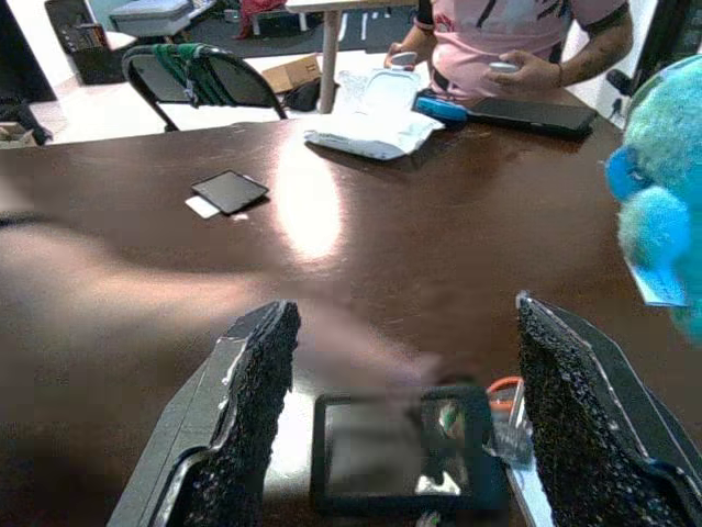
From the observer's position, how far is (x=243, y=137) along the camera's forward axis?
0.66 metres

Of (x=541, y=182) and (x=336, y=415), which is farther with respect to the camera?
(x=541, y=182)

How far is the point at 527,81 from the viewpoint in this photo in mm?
847

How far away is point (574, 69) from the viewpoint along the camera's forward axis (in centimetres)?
83.8

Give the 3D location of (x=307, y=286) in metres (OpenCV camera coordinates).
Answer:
(-0.036, 0.019, 0.372)

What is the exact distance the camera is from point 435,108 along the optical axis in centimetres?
58.9

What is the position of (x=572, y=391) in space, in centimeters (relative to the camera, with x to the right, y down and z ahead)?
(4.0, 2.3, 7.9)

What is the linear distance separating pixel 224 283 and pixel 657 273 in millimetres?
323

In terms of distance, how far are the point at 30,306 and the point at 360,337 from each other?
0.979 ft

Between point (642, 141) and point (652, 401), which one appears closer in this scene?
point (652, 401)

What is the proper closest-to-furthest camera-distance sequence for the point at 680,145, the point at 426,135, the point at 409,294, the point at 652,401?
the point at 652,401
the point at 680,145
the point at 409,294
the point at 426,135

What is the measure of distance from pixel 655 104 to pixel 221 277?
33.5 centimetres

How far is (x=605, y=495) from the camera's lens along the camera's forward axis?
6.7 centimetres

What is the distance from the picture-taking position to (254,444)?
0.08 metres

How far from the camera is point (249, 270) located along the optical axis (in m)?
0.40

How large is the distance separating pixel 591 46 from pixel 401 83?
1.598 feet

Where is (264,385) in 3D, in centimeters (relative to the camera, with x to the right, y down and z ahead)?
(-1.7, 2.4, 8.9)

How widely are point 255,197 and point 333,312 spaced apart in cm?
22.0

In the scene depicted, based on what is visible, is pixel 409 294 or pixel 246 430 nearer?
pixel 246 430

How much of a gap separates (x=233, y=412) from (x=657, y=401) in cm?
6.9

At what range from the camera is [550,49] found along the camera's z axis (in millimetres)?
905

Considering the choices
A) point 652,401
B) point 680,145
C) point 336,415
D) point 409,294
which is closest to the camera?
point 652,401

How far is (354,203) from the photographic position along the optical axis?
0.48m
